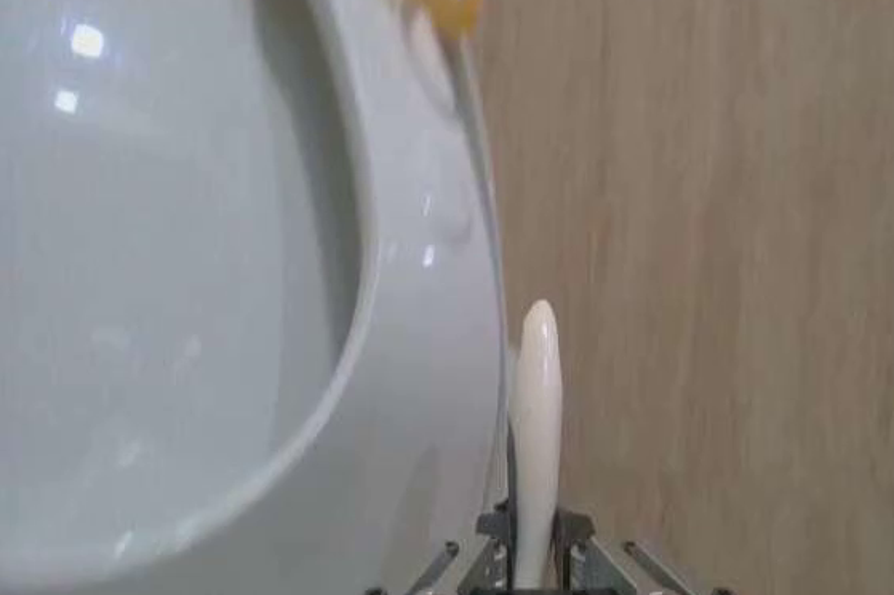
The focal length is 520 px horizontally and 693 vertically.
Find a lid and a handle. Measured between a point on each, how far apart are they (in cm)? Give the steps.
Lid: pixel (187, 296), depth ≈ 24.1 cm
Handle: pixel (536, 423), depth ≈ 20.7 cm
Gap in the image plane ≈ 16.5 cm
Depth gap = 24.1 − 20.7 = 3.4 cm
Total distance = √(gap in the image plane² + depth gap²) = √(16.5² + 3.4²) = 16.8 cm
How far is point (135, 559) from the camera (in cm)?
17.0
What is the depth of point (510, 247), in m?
0.694
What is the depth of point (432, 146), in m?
0.293
